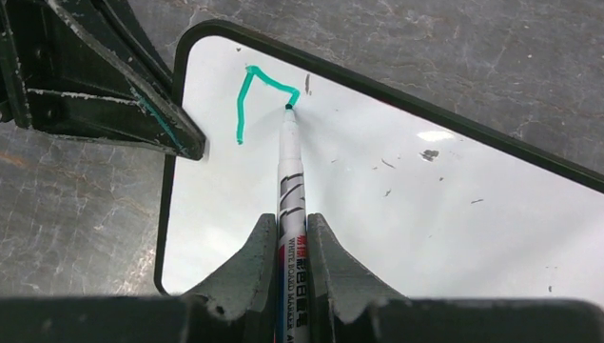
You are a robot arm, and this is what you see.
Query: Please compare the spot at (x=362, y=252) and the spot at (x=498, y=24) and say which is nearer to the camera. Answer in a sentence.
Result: Pretty sure it's the spot at (x=362, y=252).
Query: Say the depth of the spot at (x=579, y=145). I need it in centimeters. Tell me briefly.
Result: Somewhere near 34 cm.
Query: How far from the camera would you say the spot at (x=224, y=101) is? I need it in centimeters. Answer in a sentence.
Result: Its depth is about 19 cm.
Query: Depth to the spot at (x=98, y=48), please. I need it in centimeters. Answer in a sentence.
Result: The spot at (x=98, y=48) sits about 17 cm away.
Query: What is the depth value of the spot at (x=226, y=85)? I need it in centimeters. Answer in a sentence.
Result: That's 18 cm.
